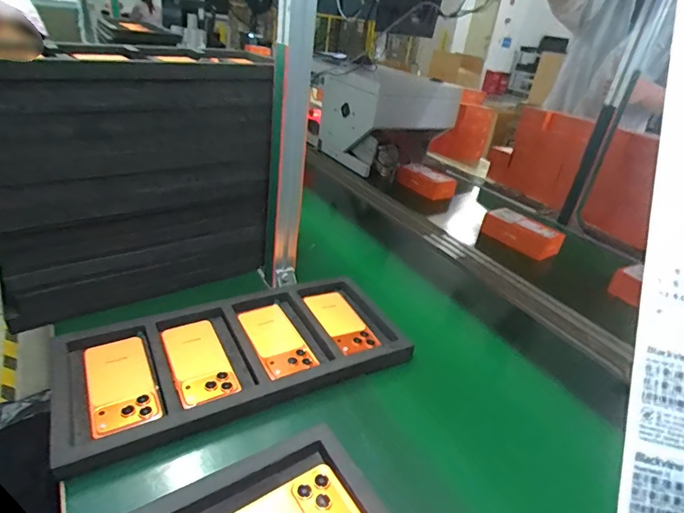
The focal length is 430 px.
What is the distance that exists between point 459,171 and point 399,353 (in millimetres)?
1187

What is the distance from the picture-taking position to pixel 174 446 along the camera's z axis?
20.32 inches

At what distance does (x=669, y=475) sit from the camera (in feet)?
0.483

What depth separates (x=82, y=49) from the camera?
2.208ft

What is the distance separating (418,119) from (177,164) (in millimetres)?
1007

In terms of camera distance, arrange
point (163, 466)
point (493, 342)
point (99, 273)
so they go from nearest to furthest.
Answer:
point (163, 466), point (99, 273), point (493, 342)

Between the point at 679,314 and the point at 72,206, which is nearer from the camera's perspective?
the point at 679,314

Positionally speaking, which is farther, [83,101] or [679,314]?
[83,101]

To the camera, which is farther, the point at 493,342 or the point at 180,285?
the point at 493,342

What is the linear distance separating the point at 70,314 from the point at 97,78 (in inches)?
14.21

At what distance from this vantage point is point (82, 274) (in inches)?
25.98

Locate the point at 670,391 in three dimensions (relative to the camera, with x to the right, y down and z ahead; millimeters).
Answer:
(116, 48, 152)

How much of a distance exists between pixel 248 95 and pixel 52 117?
273 millimetres

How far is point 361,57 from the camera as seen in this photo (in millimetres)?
1644

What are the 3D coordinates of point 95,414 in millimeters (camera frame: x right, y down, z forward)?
(-294, 188, 514)

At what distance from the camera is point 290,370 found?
2.037 ft

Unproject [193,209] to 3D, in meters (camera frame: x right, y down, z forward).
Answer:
(-0.253, -0.080, 0.736)

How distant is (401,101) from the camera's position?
143.2cm

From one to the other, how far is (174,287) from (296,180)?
11.52 inches

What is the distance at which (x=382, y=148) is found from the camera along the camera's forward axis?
149.1cm

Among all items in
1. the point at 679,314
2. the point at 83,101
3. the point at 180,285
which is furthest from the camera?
the point at 180,285

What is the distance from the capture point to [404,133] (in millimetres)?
1500

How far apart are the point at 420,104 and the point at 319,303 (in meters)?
0.956
